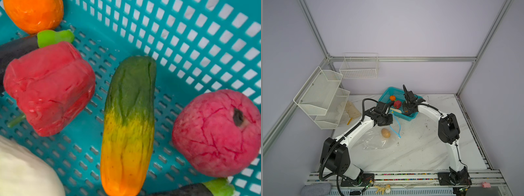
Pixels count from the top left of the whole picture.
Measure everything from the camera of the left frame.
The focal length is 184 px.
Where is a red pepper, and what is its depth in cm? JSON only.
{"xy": [48, 88], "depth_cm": 14.5}
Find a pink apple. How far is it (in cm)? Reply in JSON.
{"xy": [219, 133], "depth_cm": 13.2}
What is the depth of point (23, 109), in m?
0.14
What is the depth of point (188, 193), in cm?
15.8
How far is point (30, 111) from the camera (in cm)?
14.0
